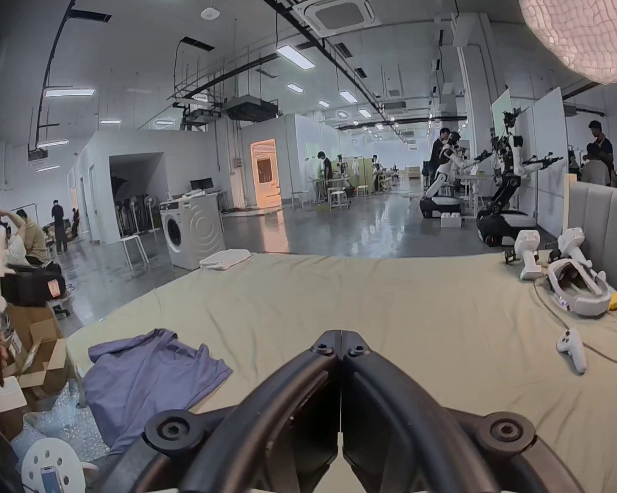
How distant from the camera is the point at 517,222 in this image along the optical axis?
6.159 feet

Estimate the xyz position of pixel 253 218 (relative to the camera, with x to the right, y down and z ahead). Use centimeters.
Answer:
(-143.8, -71.1, 614.2)

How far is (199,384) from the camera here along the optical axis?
0.491 m

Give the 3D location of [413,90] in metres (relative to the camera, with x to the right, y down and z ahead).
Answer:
(3.195, -4.976, 6.009)

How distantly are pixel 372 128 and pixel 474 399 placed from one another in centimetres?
752.3

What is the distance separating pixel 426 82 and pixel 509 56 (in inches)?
111.96

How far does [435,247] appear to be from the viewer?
248.8cm

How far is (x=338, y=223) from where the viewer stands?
4456 mm

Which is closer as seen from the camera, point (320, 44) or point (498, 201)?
point (498, 201)

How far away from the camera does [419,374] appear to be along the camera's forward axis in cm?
43.8

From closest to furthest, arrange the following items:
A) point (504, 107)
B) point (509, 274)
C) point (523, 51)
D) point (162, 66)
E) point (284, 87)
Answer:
point (509, 274)
point (504, 107)
point (523, 51)
point (162, 66)
point (284, 87)

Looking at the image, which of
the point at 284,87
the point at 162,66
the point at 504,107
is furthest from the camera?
the point at 284,87

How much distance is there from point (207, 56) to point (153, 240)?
542.6 centimetres

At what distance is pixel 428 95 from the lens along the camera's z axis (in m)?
5.837

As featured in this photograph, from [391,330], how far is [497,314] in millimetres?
327

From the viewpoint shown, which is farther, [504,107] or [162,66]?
[162,66]

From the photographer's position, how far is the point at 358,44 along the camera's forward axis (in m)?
5.355

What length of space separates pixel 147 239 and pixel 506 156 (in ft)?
23.670

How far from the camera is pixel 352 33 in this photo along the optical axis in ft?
16.023

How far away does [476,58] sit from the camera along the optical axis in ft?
11.729

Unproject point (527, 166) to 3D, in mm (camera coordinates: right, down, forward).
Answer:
(2235, -804, 1656)

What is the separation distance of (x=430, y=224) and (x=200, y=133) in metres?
7.558
